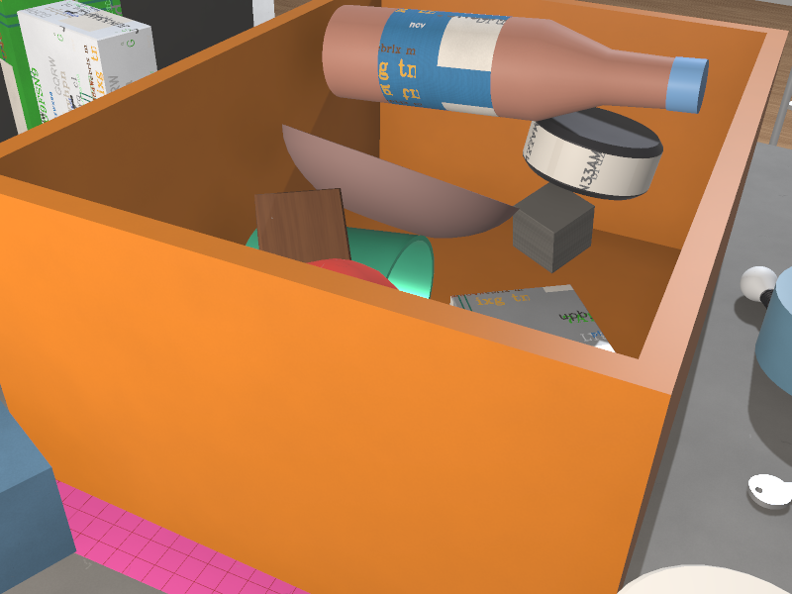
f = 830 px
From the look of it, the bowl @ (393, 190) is 43.9 cm from the camera.
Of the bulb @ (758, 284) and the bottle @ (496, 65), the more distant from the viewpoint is the bulb.
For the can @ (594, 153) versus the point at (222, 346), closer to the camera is the point at (222, 346).
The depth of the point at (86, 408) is 38.4 cm.
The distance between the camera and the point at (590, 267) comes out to 61.0 cm.
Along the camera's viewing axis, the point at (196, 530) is 39.6 cm out.
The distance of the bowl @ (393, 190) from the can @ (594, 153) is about 13.9 cm.
